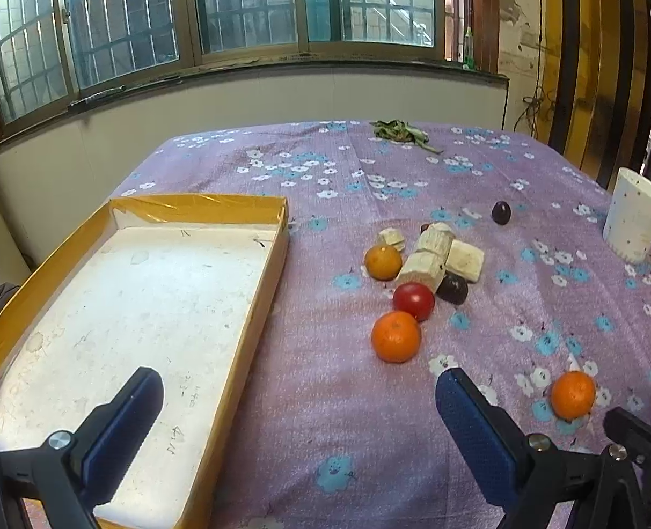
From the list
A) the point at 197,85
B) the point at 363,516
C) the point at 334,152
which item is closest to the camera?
the point at 363,516

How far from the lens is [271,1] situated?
41.82 inches

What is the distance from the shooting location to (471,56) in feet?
3.755

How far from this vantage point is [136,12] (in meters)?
1.011

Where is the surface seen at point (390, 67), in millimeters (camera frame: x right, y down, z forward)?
(278, -789, 1143)

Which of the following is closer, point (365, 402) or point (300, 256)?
point (365, 402)

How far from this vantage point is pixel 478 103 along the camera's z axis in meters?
1.239

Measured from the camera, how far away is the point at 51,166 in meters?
1.162

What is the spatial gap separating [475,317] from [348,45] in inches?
52.13

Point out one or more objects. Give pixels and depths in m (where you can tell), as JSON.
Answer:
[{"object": "red fruit", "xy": [414, 301], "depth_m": 0.240}, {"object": "yellow-rimmed tray", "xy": [196, 204], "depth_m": 0.340}, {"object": "white mug", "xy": [636, 215]}, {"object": "dark plum", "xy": [452, 288], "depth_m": 0.258}]

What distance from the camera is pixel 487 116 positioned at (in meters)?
1.272

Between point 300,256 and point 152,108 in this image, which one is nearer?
point 300,256

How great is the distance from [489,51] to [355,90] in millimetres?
655

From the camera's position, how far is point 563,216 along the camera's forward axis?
38.3cm

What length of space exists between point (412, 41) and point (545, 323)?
1.466 meters

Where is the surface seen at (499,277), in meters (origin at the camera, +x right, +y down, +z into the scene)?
(0.169, 0.011, 0.288)

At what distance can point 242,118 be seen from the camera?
47.82 inches

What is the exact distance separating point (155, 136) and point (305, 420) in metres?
1.392
